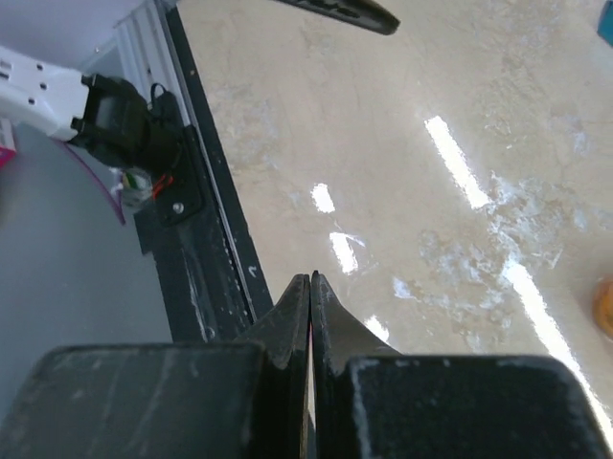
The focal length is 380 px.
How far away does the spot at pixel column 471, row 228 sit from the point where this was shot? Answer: Around 36.3 centimeters.
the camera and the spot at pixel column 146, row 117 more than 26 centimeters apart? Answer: Yes.
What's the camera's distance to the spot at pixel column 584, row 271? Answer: Around 32.1 centimeters.
